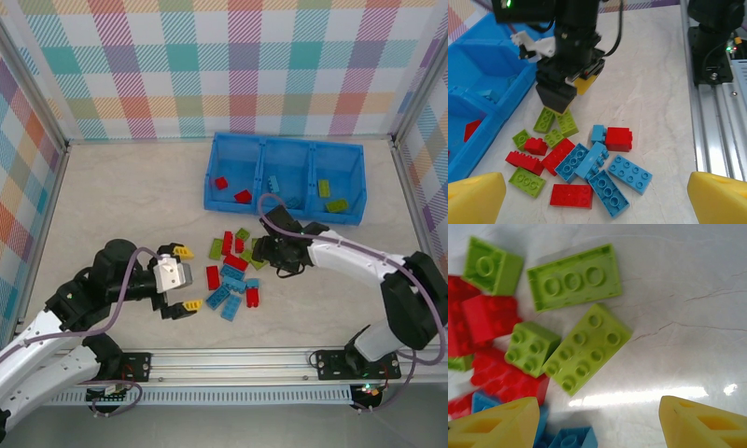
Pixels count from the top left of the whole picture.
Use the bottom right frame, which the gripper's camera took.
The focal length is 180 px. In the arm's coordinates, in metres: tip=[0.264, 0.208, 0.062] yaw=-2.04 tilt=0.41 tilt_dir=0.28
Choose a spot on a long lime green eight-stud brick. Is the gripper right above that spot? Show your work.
Long lime green eight-stud brick: pixel (588, 347)
Going straight down, the gripper lands at: (616, 372)
Offset right in the picture ≈ -0.016 m
Offset up in the picture ≈ 0.023 m
Picture right, in the arm's axes = (cos(yaw), sin(yaw)) = (cos(-2.04), sin(-2.04)) = (-0.452, -0.892)
Picture up, in the arm's axes = (-sin(yaw), cos(yaw)) = (0.892, -0.452)
Move = offset right × picture right + offset up × picture up = -0.016 × (-0.452, -0.892) + 0.023 × (0.892, -0.452) = (0.028, 0.004) m
New position = tip + move = (0.264, 0.208) + (0.028, 0.004) = (0.292, 0.212) m
Length of the move = √(0.028² + 0.004²) = 0.028 m
Lined up (within 0.02 m)? 0.028 ≥ 0.02, so no
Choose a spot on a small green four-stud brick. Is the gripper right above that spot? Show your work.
Small green four-stud brick: pixel (532, 347)
Going straight down, the gripper lands at: (616, 372)
Offset right in the picture ≈ -0.058 m
Offset up in the picture ≈ 0.021 m
Picture right, in the arm's axes = (cos(yaw), sin(yaw)) = (cos(-2.04), sin(-2.04)) = (-0.452, -0.892)
Picture up, in the arm's axes = (-sin(yaw), cos(yaw)) = (0.892, -0.452)
Move = offset right × picture right + offset up × picture up = -0.058 × (-0.452, -0.892) + 0.021 × (0.892, -0.452) = (0.045, 0.042) m
New position = tip + move = (0.264, 0.208) + (0.045, 0.042) = (0.309, 0.250) m
Length of the move = √(0.045² + 0.042²) = 0.062 m
Lined up (within 0.02 m)? 0.062 ≥ 0.02, so no
